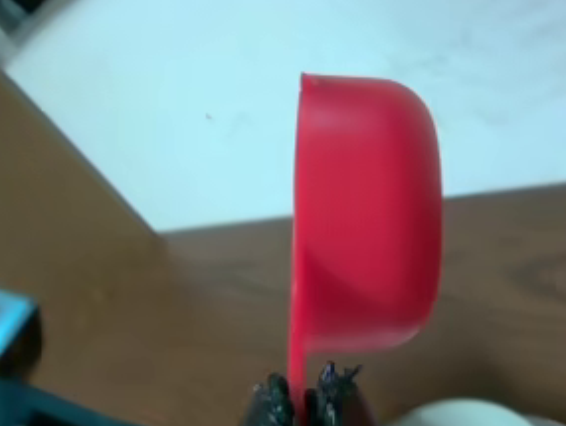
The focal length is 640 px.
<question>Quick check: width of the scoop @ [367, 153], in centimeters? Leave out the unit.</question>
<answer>2.2</answer>
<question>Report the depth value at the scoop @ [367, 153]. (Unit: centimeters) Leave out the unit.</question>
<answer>9.3</answer>
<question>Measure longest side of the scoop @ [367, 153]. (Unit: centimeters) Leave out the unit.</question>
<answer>4.1</answer>
